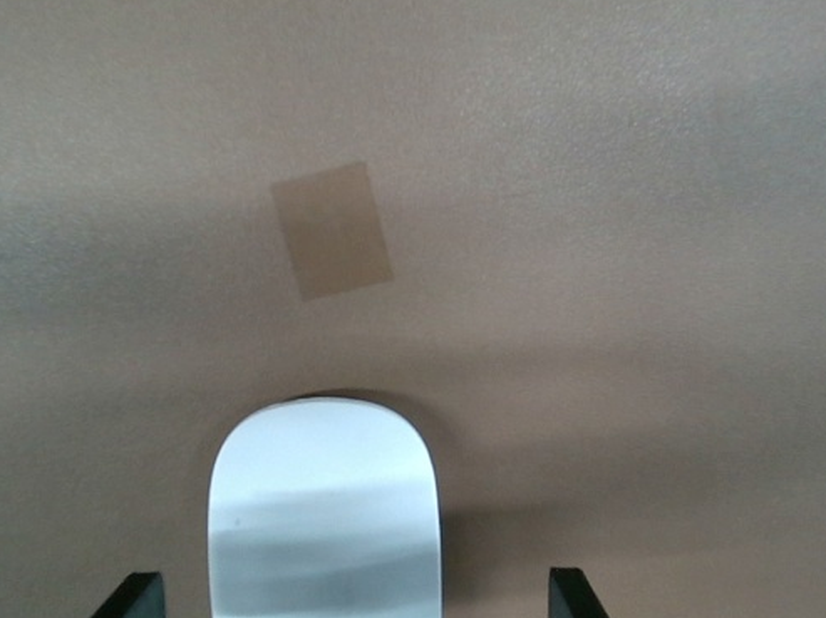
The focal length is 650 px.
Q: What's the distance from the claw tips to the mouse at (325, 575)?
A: Approx. 1 centimetre
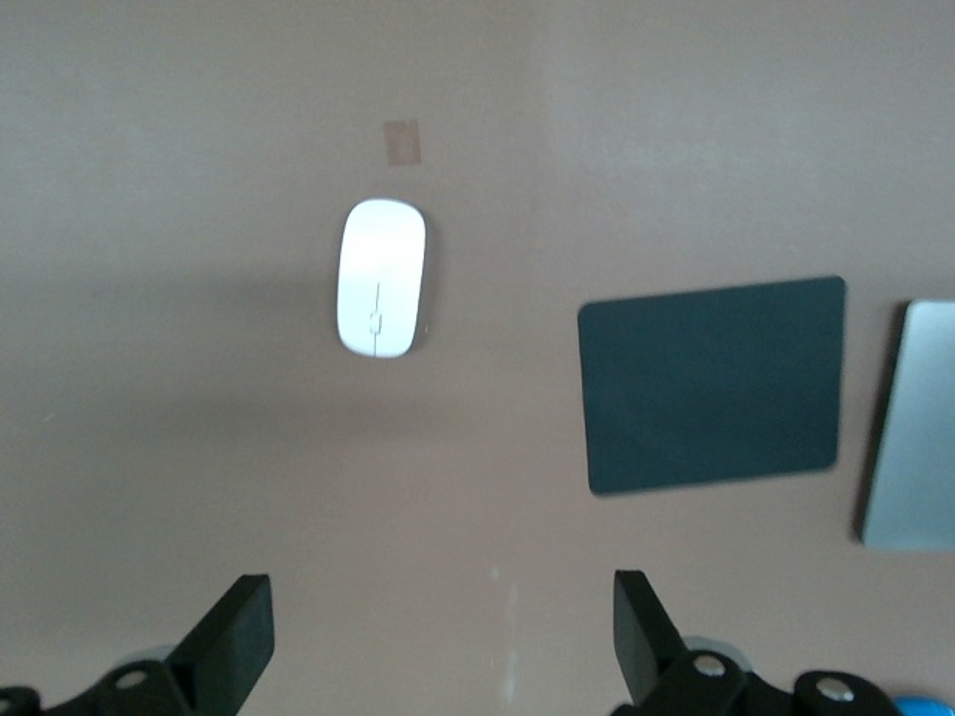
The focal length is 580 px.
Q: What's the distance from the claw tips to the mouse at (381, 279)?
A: Approx. 28 centimetres
